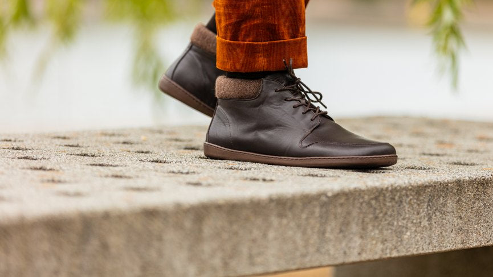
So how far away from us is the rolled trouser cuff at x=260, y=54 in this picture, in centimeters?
About 167.9 centimeters from the camera.
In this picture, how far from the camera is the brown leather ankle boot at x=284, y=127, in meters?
Looks like 1.693 meters.
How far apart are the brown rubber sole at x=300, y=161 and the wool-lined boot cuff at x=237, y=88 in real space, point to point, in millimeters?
~157 millimeters
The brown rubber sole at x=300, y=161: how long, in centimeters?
About 28.4 centimeters, I think.
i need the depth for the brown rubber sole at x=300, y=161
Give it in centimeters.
That's 166.8 centimeters.
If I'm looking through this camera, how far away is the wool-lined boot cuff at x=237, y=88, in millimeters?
Maybe 1728 millimeters.
